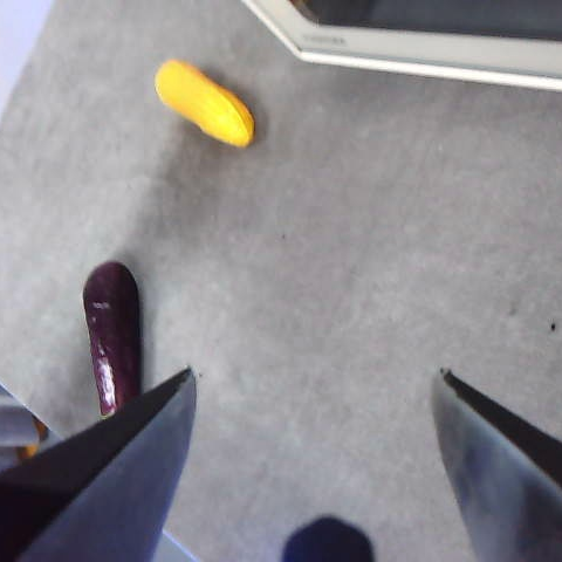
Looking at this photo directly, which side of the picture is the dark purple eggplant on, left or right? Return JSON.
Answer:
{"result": "left"}
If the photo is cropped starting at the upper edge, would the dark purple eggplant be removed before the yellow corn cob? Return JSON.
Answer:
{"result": "no"}
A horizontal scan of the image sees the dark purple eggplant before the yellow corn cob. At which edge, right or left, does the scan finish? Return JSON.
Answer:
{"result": "right"}
